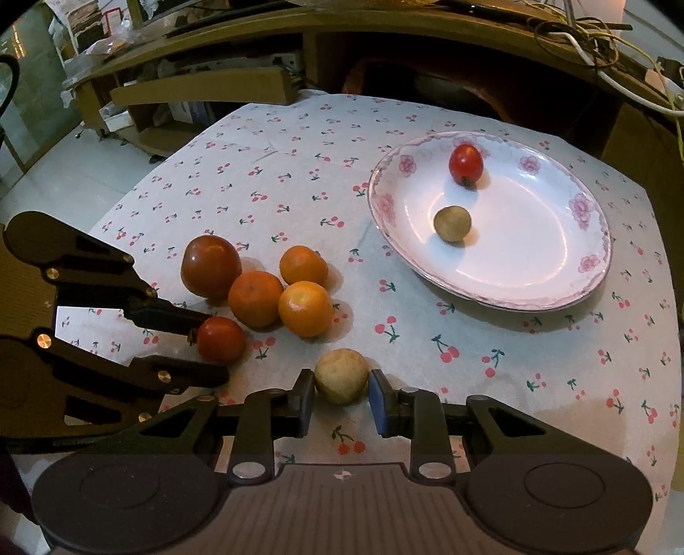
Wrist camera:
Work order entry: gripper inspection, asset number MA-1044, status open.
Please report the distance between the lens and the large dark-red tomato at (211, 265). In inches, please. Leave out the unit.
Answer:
7.3
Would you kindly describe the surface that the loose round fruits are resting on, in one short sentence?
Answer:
They are resting on a white cloth printed with small red cherries.
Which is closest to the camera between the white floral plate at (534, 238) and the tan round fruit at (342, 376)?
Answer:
tan round fruit
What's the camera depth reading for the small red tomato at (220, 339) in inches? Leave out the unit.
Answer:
6.6
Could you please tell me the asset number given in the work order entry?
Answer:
The asset number is MA-1044.
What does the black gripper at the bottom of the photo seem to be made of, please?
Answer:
Black plastic
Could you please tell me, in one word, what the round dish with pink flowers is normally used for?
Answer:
Serving
